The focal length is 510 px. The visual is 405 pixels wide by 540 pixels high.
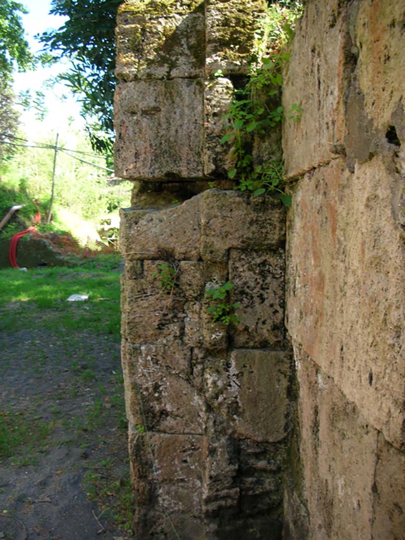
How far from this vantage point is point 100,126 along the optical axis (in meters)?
5.81

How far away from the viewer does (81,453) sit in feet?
11.5

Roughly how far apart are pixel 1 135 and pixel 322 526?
65.0ft

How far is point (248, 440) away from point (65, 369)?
10.1ft

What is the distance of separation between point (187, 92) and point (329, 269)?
1.29 metres

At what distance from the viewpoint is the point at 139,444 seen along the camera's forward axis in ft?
8.68

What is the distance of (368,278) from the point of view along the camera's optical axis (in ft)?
4.58

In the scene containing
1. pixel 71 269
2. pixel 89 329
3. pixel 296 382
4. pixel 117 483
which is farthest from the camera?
pixel 71 269

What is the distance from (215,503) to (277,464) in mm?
375

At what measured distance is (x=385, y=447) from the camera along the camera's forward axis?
1357mm

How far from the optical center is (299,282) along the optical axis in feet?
7.09

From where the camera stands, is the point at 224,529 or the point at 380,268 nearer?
the point at 380,268

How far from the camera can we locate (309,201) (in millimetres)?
1981

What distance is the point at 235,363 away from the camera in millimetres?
2506

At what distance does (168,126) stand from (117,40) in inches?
20.1

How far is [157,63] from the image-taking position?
2.54m

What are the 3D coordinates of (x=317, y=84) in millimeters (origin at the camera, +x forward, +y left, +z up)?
(1793, -408, 656)

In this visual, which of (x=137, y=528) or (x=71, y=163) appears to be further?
(x=71, y=163)

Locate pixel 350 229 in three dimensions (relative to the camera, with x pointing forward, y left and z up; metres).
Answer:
(1.53, -0.45, 0.12)

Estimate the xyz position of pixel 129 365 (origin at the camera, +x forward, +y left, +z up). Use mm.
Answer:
(2639, 380, -498)

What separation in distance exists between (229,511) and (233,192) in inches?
63.3

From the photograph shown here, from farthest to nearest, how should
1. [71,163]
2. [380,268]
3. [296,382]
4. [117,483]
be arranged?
[71,163] > [117,483] > [296,382] > [380,268]

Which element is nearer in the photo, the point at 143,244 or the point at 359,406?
the point at 359,406
